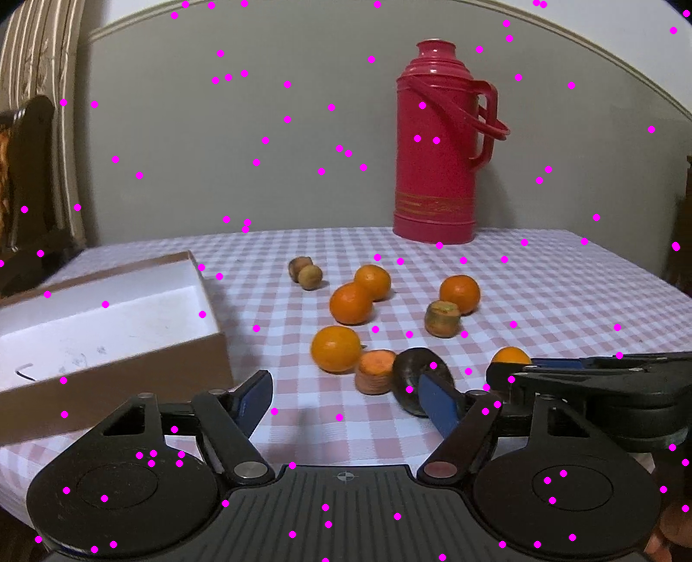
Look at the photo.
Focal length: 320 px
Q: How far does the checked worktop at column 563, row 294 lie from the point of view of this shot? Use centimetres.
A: about 34 cm
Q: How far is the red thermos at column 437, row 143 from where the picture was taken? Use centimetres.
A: about 45 cm
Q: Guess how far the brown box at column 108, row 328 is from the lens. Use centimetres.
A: about 26 cm
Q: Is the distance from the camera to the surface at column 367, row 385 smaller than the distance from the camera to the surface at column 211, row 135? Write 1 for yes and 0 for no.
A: 1
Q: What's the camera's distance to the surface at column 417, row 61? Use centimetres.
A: about 42 cm
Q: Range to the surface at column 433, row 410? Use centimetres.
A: about 13 cm
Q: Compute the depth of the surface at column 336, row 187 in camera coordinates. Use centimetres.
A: about 61 cm
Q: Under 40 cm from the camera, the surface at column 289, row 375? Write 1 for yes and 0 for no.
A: 1
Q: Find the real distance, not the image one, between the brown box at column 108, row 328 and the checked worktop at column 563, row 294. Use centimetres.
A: about 52 cm
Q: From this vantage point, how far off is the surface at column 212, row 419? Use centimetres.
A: about 8 cm
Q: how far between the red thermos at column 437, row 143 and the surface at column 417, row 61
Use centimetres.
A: about 16 cm
